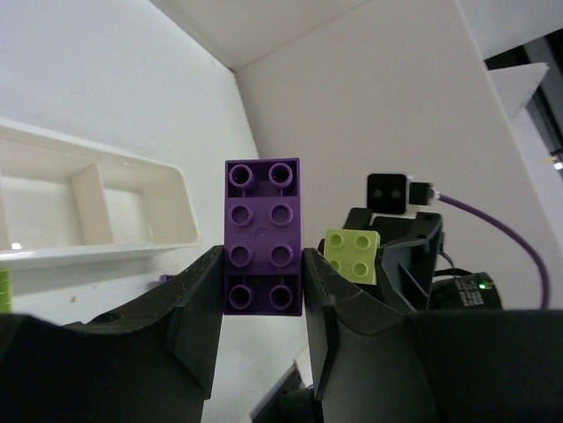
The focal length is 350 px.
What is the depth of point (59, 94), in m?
0.355
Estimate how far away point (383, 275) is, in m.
0.216
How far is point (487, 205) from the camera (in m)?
0.716
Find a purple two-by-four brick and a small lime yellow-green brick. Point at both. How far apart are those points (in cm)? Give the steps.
Purple two-by-four brick: pixel (262, 196), depth: about 14.8 cm
Small lime yellow-green brick: pixel (350, 250), depth: about 21.4 cm
Difference in the image plane: about 5.9 cm
Depth difference = 21.4 - 14.8 = 6.6 cm
Straight-line distance = sqrt(difference in the image plane^2 + depth difference^2) = sqrt(5.9^2 + 6.6^2) = 8.9 cm
